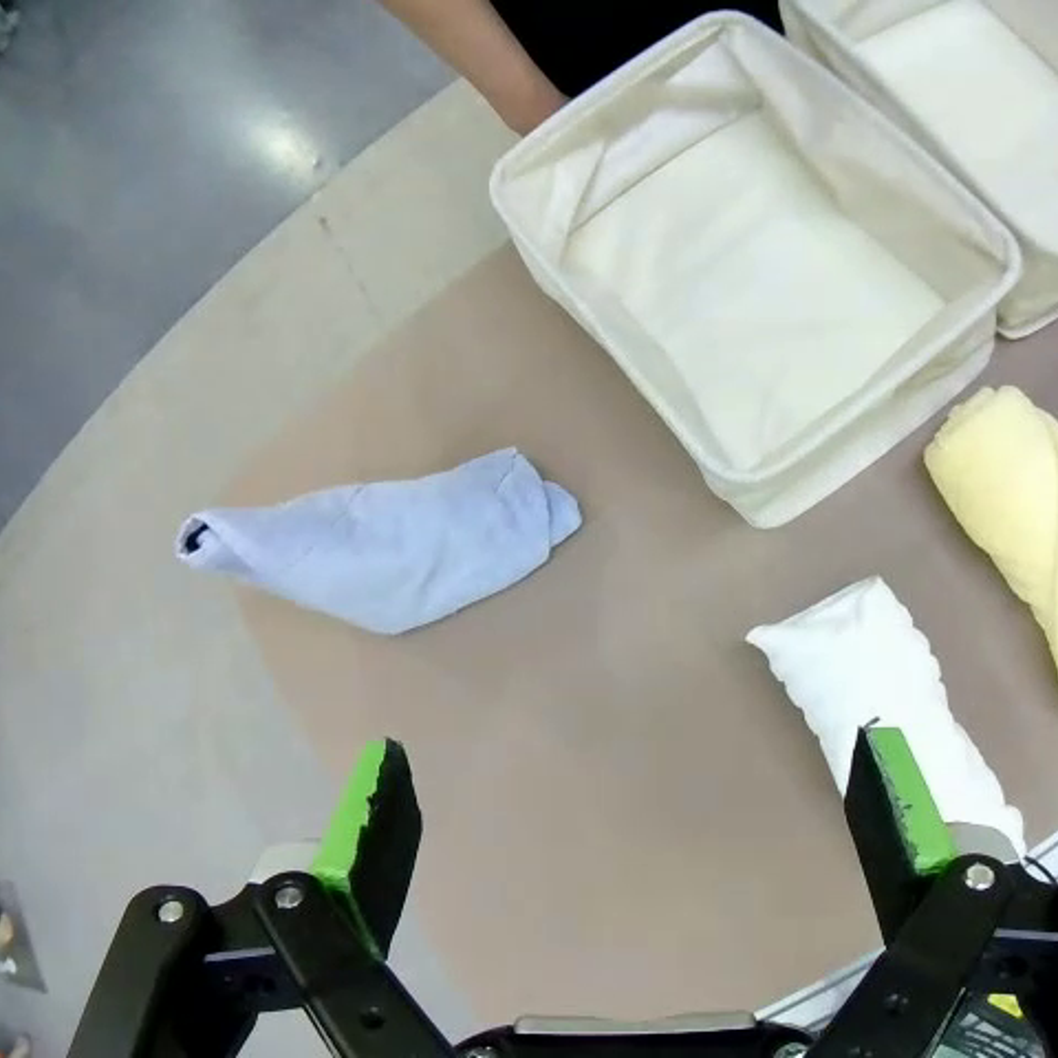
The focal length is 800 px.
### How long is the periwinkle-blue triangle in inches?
8.8 in

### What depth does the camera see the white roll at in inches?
17.5 in

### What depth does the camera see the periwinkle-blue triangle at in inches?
19.3 in

